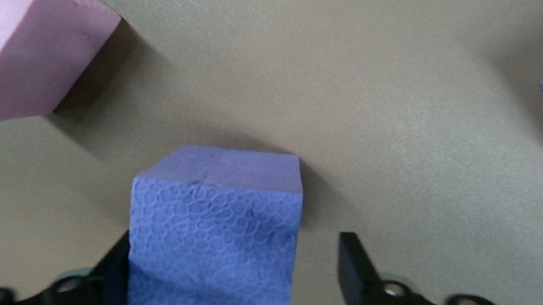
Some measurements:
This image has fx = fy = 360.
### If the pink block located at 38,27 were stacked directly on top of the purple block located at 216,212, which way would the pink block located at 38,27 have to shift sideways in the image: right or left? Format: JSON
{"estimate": "right"}

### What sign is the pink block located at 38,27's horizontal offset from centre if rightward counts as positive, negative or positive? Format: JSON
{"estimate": "negative"}

